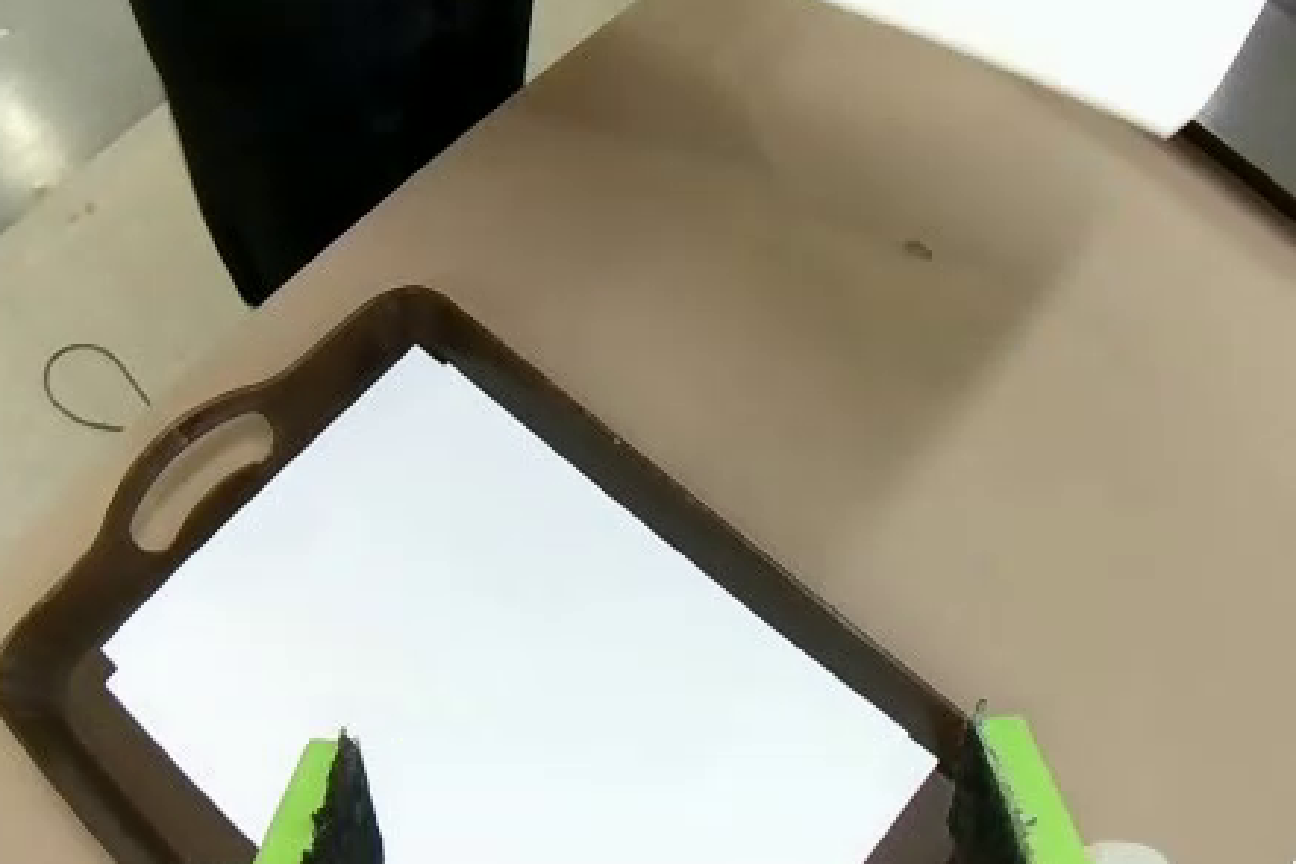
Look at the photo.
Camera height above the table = 18.1 in.
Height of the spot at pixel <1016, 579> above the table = 0.0 in.
